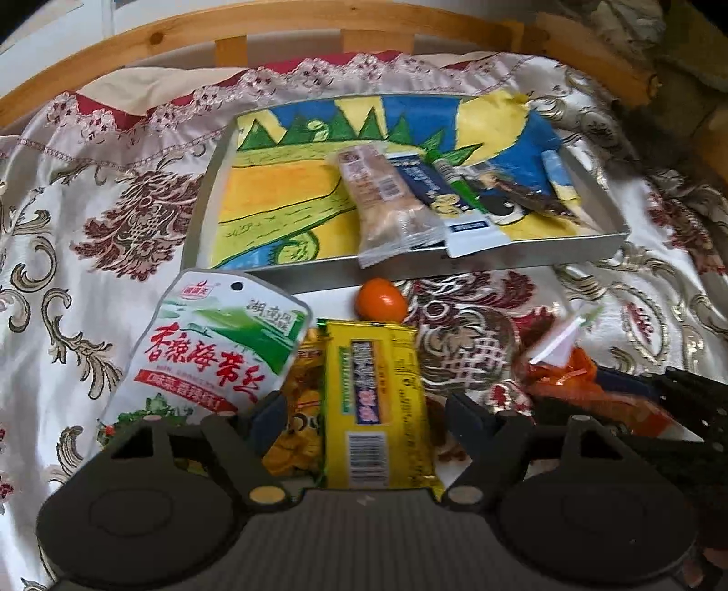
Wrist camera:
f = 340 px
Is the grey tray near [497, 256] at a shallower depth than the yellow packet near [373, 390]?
No.
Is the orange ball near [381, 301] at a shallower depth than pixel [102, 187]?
Yes.
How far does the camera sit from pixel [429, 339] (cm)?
19.8 centimetres.
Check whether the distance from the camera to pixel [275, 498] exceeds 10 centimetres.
No.
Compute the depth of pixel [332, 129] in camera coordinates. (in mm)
339 millimetres.
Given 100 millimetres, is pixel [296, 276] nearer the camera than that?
No.
